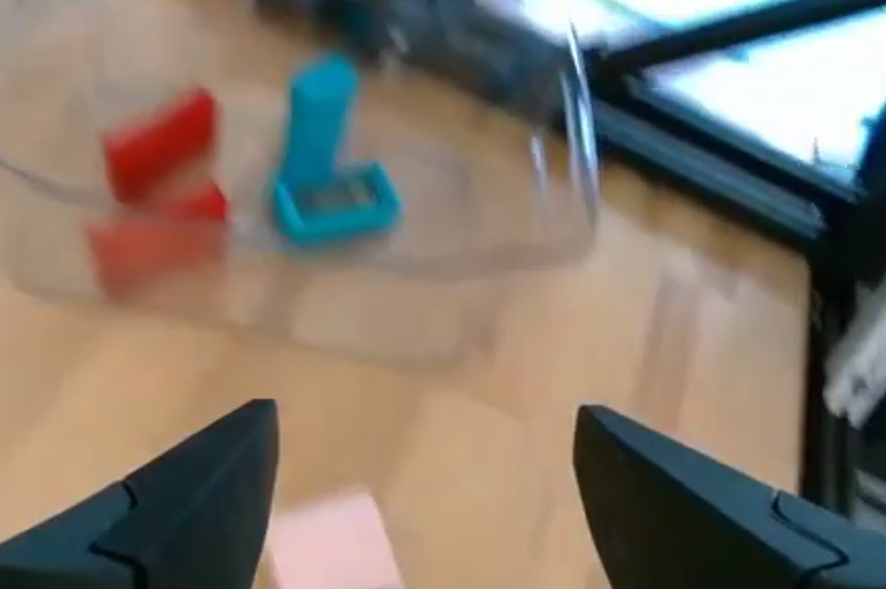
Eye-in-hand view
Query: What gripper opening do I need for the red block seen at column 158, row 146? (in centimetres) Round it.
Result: approx. 3 cm
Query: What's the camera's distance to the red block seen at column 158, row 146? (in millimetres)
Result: approx. 324 mm
